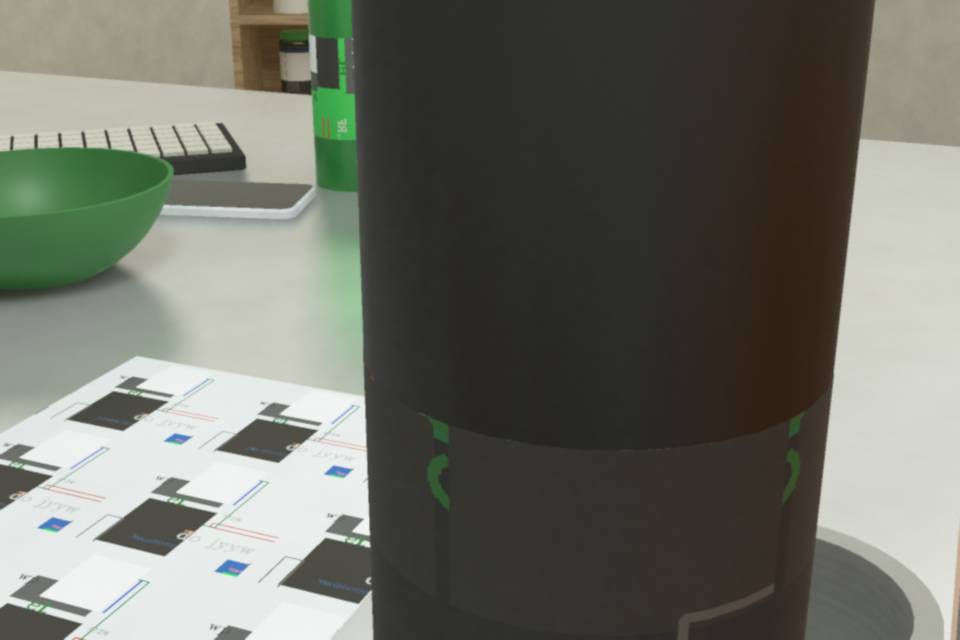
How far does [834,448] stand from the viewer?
0.54 metres

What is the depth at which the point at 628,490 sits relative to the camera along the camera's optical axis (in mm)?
197

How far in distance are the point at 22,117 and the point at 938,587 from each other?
101.9 cm

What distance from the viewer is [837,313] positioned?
213 mm

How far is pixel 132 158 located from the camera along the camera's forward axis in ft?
2.65

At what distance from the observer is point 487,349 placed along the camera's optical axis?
0.19 meters

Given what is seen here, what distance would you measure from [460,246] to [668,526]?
0.06 meters

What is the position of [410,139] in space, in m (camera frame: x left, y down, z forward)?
(0.011, -0.028, 0.191)

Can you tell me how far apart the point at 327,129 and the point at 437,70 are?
760 millimetres

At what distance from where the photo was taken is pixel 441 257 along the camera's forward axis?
193 mm

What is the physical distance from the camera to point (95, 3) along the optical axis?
326.9 centimetres

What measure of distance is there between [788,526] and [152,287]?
0.58 metres

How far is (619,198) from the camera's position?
0.18 m

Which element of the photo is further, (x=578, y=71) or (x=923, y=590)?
(x=923, y=590)

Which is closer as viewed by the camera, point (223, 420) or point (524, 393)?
point (524, 393)

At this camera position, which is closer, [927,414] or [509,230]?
[509,230]

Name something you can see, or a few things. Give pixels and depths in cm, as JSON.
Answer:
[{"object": "phone", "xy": [237, 199], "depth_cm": 88.9}]

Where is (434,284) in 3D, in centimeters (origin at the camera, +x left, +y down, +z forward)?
(0.7, -0.6, 19.6)
